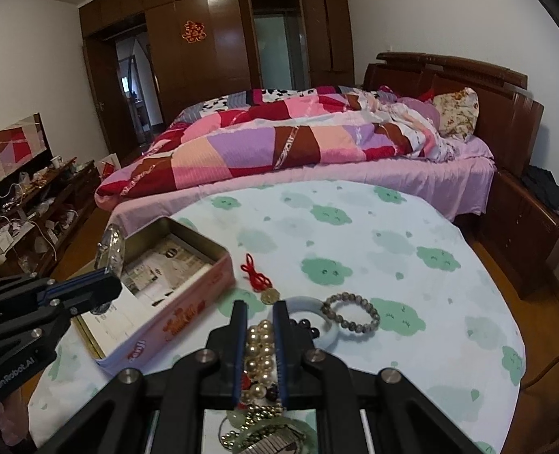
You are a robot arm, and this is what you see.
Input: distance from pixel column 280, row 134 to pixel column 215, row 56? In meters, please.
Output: 2.531 m.
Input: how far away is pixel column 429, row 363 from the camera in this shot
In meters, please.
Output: 0.187 m.
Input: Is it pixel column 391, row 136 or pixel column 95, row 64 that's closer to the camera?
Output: Pixel column 391, row 136.
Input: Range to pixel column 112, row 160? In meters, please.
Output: 2.530 m.
